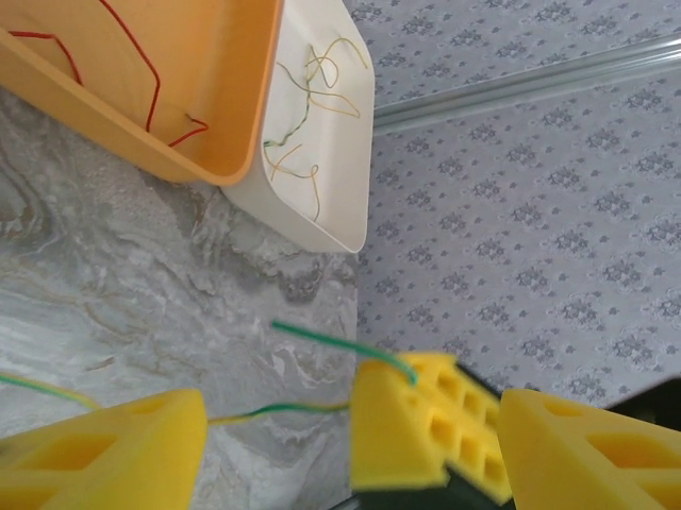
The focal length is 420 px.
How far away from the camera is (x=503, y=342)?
0.695 metres

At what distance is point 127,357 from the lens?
340mm

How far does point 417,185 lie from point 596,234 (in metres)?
0.328

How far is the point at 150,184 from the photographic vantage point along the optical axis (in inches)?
14.76

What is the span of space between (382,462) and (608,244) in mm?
674

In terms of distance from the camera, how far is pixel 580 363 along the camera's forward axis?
25.20 inches

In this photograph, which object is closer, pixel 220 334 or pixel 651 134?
pixel 220 334

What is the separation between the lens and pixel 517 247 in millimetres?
723

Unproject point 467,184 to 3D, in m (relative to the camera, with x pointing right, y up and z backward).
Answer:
(0.231, 0.135, -0.791)

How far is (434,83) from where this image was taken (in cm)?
79.7

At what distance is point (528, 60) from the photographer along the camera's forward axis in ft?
2.383

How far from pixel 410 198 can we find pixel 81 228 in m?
0.625

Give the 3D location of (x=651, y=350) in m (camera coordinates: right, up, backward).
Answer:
(0.448, -0.138, -0.604)

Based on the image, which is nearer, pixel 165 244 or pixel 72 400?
pixel 72 400

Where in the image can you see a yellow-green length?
[267,411]

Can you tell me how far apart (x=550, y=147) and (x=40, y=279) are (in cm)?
76.2

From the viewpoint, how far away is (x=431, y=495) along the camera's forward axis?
0.415ft

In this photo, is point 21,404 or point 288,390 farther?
point 288,390
